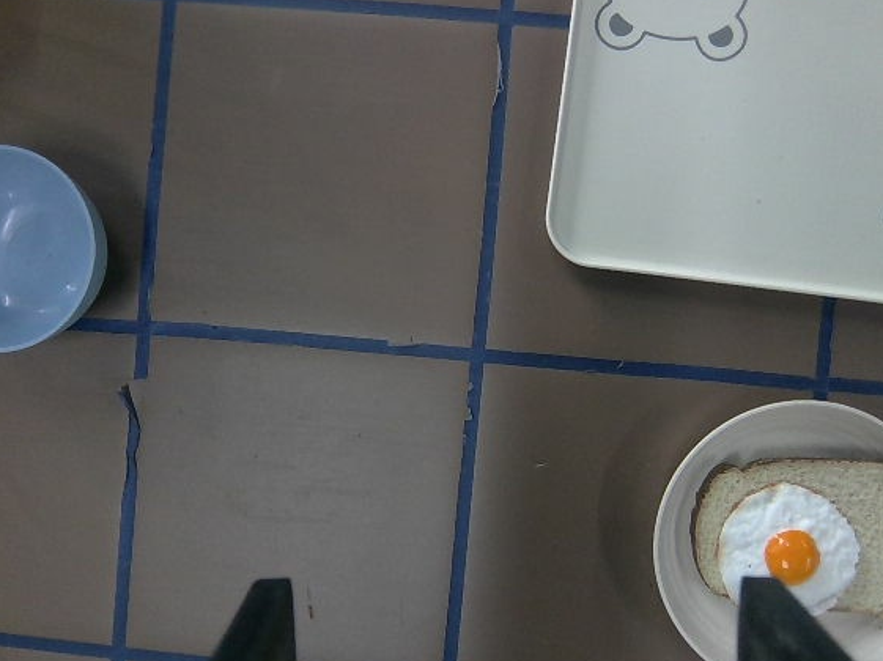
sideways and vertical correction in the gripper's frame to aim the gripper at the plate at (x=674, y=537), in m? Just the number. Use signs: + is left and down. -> (-0.136, 0.118)
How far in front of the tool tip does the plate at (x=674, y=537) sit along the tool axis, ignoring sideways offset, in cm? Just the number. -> 32.8
